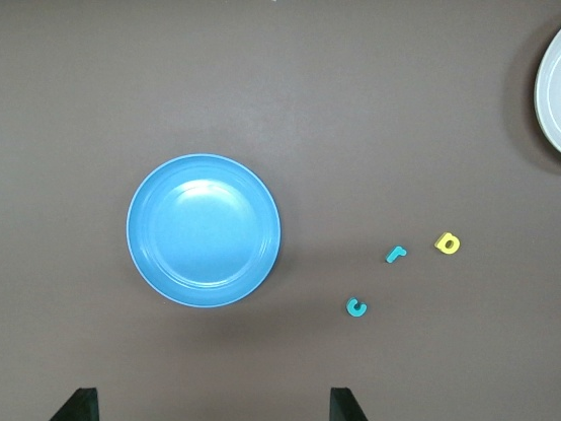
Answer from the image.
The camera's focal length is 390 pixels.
Tell me the sideways distance I'd have to cover to line up with the blue plate seen at [204, 229].
(A) 3.8 cm to the right
(B) 3.8 cm to the left
(B) 3.8 cm to the left
Please report the distance between the lens and the blue plate seen at [204, 229].
(A) 12.1 cm
(B) 31.9 cm
(C) 19.7 cm
(D) 51.8 cm
(D) 51.8 cm
Up or down in the image to point at the blue plate seen at [204, 229]?
(A) down
(B) up
(B) up
